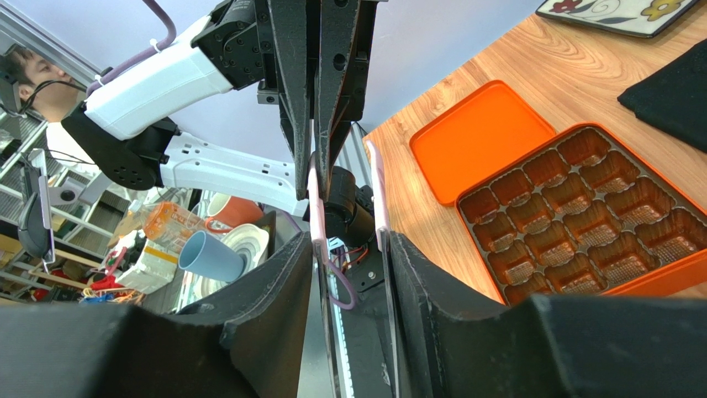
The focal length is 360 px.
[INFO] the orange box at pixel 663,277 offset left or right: 10 inches to the right.
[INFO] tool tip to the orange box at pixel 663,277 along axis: 2 inches.
